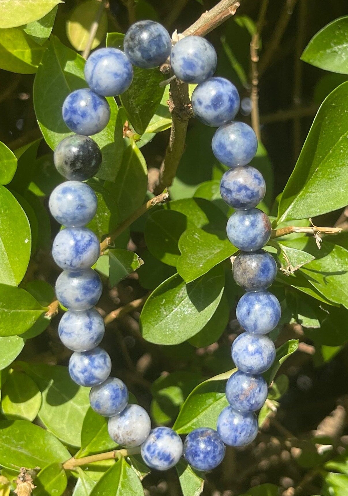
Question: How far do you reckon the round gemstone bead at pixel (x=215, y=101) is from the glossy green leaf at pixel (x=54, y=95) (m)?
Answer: 0.03 m

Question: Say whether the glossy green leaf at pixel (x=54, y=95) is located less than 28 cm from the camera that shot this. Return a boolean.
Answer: True

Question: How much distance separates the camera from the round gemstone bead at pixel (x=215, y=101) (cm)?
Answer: 13 cm

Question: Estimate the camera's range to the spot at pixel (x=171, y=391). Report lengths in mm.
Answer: 164 mm

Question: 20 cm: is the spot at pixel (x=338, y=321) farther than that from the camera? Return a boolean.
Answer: False

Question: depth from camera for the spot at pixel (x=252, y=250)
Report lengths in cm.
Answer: 13 cm

